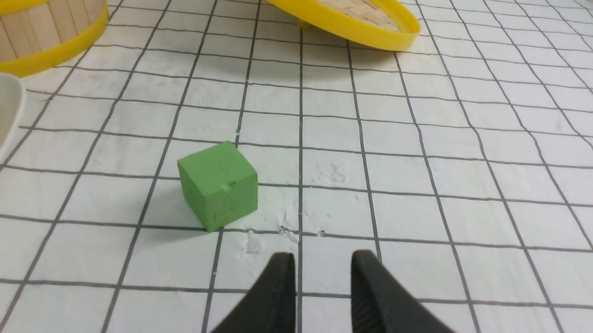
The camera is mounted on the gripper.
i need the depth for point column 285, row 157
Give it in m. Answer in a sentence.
The distance from the camera to point column 285, row 157 is 0.305 metres.
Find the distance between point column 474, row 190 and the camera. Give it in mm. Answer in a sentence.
The camera is separated from point column 474, row 190 by 301 millimetres.
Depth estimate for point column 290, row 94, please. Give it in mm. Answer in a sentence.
Along the camera's viewing axis, point column 290, row 94 is 362 millimetres out.
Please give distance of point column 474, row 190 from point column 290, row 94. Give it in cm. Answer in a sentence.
In the real scene, point column 474, row 190 and point column 290, row 94 are separated by 16.8 centimetres, point to point.
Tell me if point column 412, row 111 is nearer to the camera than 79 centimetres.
Yes.
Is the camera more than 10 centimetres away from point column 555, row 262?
Yes.
